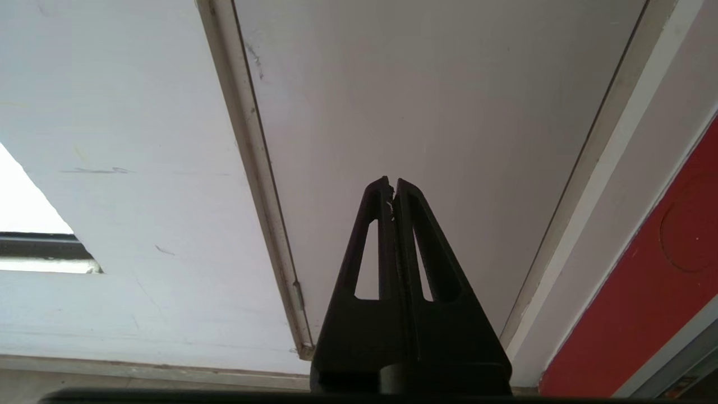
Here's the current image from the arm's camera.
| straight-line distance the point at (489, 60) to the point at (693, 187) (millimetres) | 340 |
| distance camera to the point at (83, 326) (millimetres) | 1006 |
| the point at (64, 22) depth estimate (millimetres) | 471 |
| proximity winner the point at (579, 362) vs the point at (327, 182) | point at (327, 182) |
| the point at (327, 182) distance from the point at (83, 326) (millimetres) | 896 |
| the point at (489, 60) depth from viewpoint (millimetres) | 492 |
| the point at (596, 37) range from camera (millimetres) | 463 |
